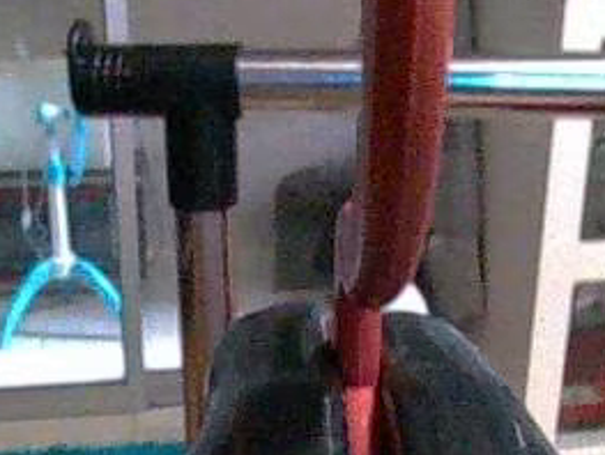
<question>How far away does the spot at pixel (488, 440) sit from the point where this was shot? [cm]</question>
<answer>7.1 centimetres</answer>
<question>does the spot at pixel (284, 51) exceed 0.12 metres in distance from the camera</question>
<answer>yes</answer>
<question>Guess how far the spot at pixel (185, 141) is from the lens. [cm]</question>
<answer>30.8 centimetres</answer>
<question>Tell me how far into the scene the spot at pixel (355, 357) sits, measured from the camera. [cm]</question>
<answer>8.0 centimetres</answer>
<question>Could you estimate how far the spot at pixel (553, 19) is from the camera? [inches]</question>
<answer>48.9 inches</answer>
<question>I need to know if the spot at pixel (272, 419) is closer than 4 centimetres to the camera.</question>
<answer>no</answer>
